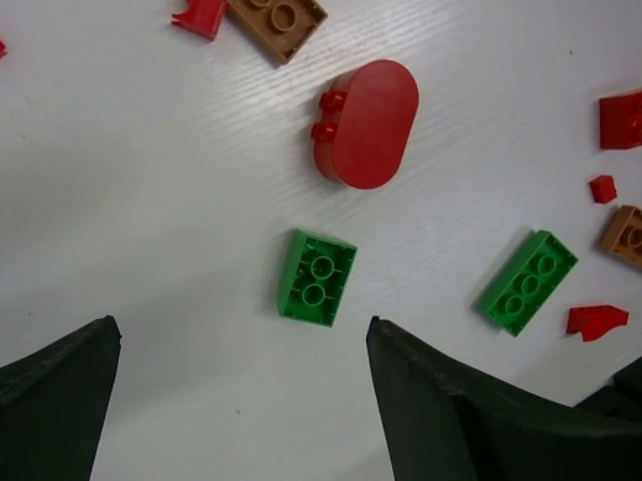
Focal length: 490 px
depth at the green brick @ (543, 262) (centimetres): 30.8
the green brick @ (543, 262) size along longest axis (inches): 2.5
